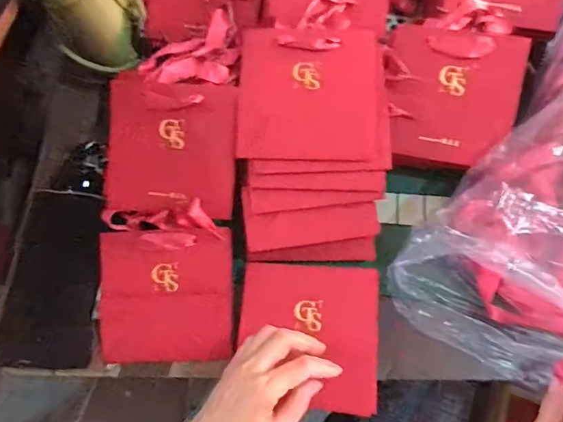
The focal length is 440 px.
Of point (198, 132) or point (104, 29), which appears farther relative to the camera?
point (104, 29)

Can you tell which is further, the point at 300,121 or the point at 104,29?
the point at 104,29

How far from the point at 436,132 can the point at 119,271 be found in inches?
14.76

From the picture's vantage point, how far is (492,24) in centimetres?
47.2

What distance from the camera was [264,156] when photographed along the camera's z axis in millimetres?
456

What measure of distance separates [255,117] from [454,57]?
225 mm

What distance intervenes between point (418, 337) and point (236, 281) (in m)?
0.201

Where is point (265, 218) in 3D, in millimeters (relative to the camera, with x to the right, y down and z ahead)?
(-17, 7, 463)

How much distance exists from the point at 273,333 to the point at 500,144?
11.99 inches

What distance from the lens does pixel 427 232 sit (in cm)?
45.1

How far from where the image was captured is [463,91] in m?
0.469

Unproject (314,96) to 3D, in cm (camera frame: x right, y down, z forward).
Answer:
(3.4, -11.9, 45.7)

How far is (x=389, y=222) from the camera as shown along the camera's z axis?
506mm

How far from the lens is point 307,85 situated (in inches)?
17.96

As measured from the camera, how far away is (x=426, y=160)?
484mm

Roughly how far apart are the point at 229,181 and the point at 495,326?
31.4 cm

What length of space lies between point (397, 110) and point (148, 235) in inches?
11.88

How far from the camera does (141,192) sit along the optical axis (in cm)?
48.2

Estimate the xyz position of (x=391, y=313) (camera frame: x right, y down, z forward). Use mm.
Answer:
(116, 108, 459)

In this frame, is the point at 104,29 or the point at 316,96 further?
the point at 104,29

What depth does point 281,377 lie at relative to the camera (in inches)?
14.34
